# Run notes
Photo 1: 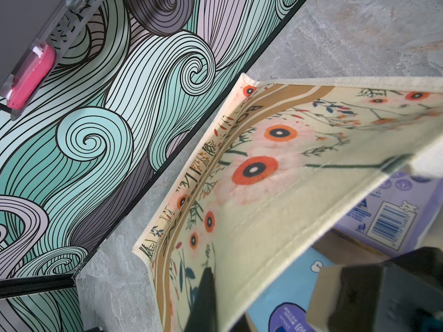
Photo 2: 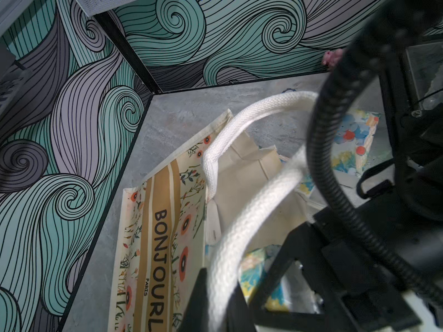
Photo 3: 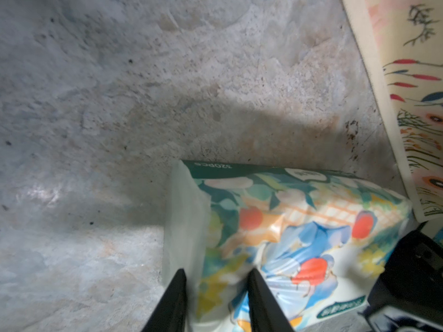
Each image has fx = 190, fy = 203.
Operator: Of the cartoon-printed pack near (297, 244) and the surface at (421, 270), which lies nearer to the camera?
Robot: The closer one is the cartoon-printed pack near (297, 244).
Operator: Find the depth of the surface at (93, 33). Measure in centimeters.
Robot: It's 7.5 cm away.
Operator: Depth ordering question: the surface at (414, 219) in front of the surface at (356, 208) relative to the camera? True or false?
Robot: False.
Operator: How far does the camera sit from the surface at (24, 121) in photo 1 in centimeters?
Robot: Depth: 32.2 cm.
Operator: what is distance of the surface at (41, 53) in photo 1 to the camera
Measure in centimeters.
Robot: About 18.7 cm from the camera.
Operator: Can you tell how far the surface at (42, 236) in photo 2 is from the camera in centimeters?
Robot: I'd estimate 43.8 cm.
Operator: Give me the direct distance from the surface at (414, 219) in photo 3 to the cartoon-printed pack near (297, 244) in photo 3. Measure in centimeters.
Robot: approx 33.9 cm
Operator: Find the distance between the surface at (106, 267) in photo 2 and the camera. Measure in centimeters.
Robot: About 47.6 cm.
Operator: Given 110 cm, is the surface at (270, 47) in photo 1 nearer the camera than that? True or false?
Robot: True.
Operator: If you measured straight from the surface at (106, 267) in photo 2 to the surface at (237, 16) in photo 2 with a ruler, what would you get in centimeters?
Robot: Straight line: 72.2 cm.
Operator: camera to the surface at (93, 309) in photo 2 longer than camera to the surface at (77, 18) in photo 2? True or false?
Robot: False.
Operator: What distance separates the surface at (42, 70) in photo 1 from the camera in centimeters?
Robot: About 19.1 cm.
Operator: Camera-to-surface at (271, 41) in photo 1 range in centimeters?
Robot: It's about 54.0 cm away.
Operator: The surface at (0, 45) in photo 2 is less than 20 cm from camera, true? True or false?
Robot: False.
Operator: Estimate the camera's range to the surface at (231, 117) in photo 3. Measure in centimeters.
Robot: 11.3 cm or so.
